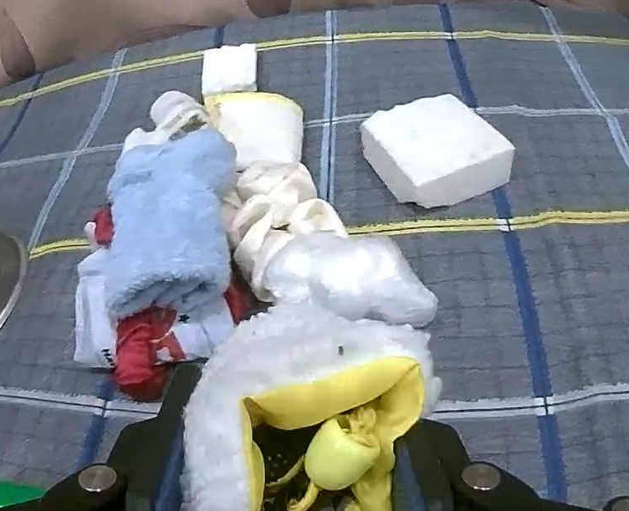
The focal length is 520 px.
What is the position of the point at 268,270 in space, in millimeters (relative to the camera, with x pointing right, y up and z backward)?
(-22, -7, -239)

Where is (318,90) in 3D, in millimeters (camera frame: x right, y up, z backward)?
(4, 129, -390)

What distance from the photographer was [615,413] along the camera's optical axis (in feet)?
0.638

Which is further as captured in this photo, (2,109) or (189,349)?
(2,109)

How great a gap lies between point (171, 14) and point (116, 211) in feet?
0.957

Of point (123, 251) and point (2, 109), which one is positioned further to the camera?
point (2, 109)

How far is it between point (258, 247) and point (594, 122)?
0.259 m

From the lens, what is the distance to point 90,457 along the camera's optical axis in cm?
21.5

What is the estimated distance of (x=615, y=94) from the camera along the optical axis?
34.5 centimetres

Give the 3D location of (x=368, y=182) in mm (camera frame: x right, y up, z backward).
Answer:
(33, 45, -315)

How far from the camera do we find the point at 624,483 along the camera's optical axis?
0.173 meters

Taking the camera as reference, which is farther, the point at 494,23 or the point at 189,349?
the point at 494,23

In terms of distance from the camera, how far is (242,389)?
90 mm

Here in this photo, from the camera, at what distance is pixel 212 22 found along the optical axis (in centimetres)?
46.4

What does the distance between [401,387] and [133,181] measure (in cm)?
21.4

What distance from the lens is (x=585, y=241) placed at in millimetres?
260

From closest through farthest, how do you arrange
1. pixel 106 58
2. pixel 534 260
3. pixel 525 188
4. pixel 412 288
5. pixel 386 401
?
1. pixel 386 401
2. pixel 412 288
3. pixel 534 260
4. pixel 525 188
5. pixel 106 58

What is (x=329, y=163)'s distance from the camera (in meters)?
0.332

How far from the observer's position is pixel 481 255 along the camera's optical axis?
0.870ft

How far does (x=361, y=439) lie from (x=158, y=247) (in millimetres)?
156

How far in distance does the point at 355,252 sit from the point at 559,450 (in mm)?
126

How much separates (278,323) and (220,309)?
0.466 ft

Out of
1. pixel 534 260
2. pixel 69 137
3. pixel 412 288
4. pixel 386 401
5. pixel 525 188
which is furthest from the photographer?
pixel 69 137
